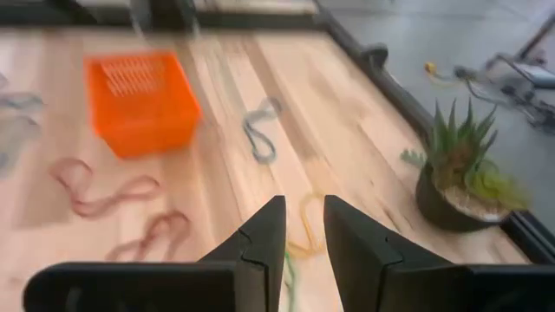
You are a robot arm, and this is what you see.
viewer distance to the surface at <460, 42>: 122 inches
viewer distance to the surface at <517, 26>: 144 inches
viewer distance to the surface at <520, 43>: 130 inches
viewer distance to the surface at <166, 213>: 12 inches
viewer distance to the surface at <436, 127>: 13 inches
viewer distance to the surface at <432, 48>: 112 inches
